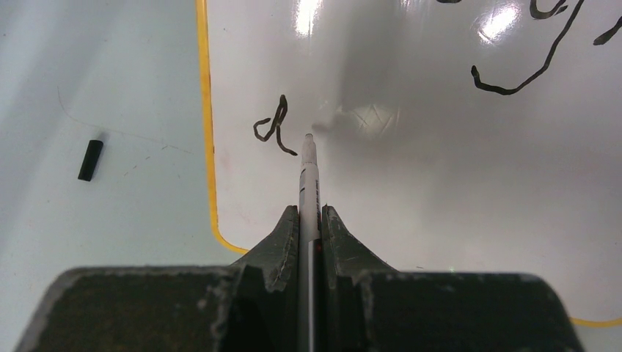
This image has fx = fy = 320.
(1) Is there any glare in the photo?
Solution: Yes, bright light reflections show on the shiny white surface near the top.
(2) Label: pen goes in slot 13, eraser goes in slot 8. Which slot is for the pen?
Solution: The pen goes in slot 13.
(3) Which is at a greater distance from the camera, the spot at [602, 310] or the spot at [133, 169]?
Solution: The spot at [133, 169].
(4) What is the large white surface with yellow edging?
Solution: It looks like a whiteboard.
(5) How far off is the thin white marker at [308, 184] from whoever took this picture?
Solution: 14.3cm.
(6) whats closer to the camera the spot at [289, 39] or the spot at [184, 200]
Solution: The spot at [289, 39].
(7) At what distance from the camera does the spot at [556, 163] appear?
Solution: 18.9cm.
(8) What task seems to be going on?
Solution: The gripper seems to be writing or drawing on a white board.
